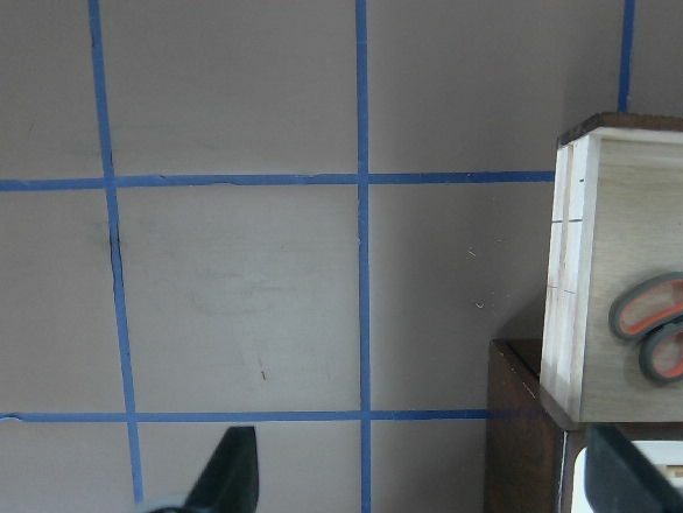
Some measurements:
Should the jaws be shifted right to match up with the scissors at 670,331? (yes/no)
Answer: yes
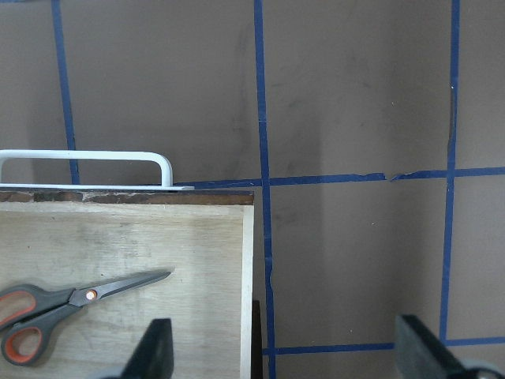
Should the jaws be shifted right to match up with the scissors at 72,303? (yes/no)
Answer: no
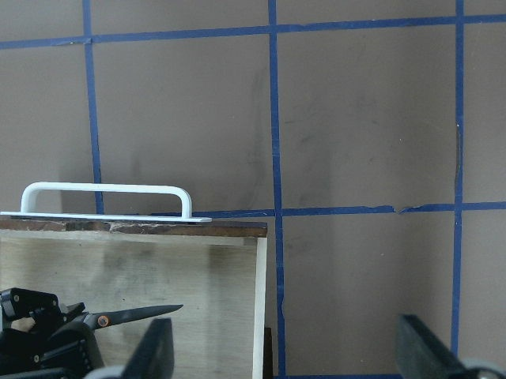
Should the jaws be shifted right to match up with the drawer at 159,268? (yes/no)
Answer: no
